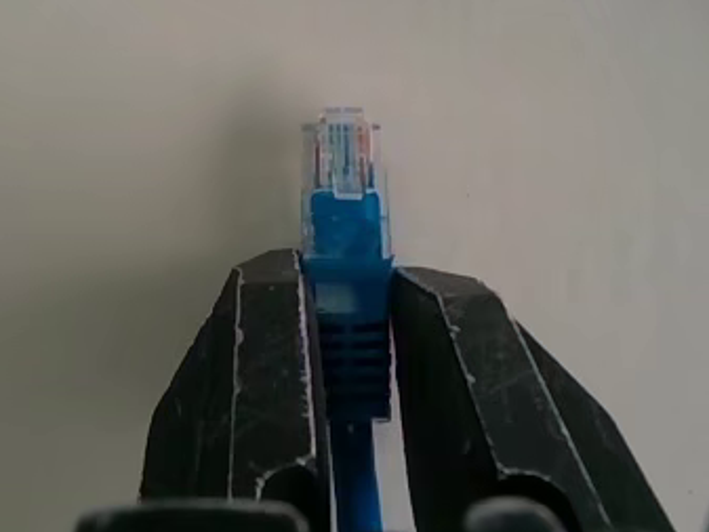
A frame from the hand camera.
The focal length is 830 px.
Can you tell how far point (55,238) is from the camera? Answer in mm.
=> That's 107 millimeters.
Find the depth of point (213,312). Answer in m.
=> About 0.100 meters.
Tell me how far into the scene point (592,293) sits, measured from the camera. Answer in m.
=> I'd estimate 0.122 meters.
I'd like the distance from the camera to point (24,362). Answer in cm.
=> Somewhere near 9.7 centimeters.
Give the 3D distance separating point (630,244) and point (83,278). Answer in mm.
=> I get 81 millimeters.
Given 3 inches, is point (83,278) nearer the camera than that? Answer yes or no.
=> No
